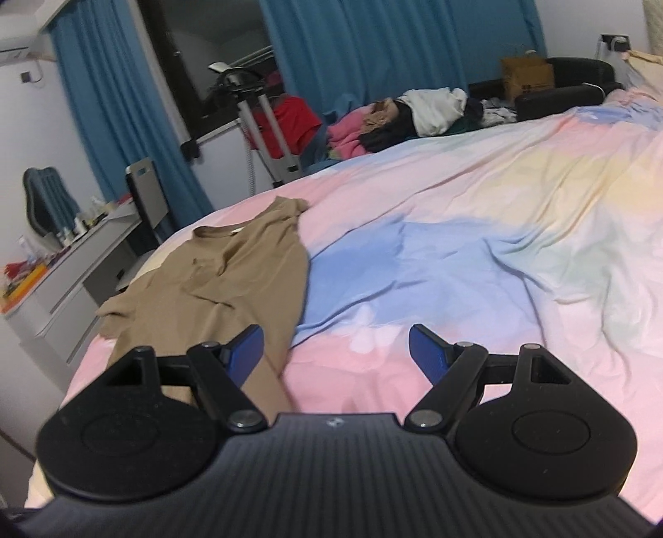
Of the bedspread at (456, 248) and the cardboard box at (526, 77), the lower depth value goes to the bedspread.
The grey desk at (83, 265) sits 108.6 cm from the camera.
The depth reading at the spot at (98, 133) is 147.4 cm.
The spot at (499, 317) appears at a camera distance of 26.4 cm.
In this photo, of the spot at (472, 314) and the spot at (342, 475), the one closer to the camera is the spot at (342, 475).
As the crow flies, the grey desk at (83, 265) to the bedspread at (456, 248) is 152.6 cm.
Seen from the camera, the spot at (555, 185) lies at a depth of 39.0 cm.
